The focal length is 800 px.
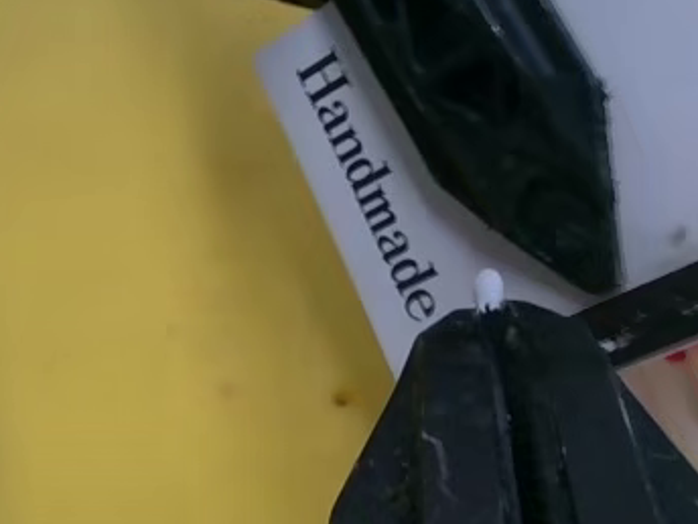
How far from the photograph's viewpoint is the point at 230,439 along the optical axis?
0.185 m

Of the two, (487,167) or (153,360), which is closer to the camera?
(487,167)

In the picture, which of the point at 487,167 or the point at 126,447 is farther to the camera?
the point at 126,447

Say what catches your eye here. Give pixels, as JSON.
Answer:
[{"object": "match", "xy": [487, 293]}]

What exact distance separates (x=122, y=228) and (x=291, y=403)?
0.200ft

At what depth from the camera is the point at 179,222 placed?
20.7 cm

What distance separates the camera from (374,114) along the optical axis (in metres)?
0.130

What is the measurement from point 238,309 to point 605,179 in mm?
113

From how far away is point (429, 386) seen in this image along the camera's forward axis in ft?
0.244

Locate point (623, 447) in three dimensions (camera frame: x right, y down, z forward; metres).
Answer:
(0.023, 0.016, 0.065)

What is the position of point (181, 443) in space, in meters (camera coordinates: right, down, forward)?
(-0.037, 0.040, 0.183)

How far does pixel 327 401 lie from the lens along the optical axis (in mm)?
193

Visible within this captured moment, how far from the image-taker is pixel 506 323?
9.2 centimetres

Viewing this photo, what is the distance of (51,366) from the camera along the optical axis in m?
0.186

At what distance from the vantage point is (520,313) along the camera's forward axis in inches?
3.72

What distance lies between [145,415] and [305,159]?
0.079 meters

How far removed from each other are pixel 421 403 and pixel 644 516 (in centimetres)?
2.2

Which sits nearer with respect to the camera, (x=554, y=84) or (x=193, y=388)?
(x=554, y=84)
